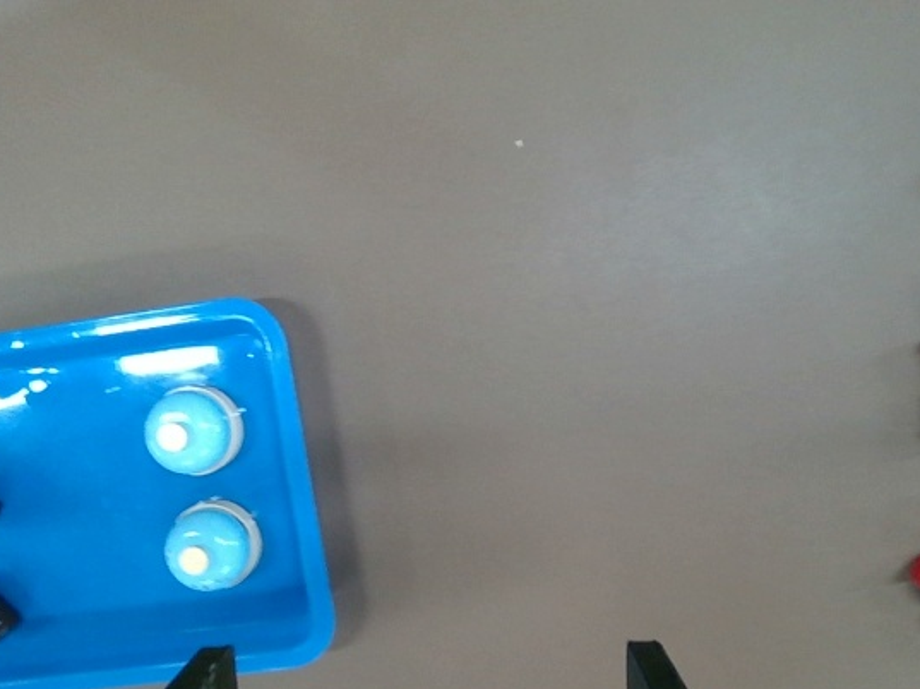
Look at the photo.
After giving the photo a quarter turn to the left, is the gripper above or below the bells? above
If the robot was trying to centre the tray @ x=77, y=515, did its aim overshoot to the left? no
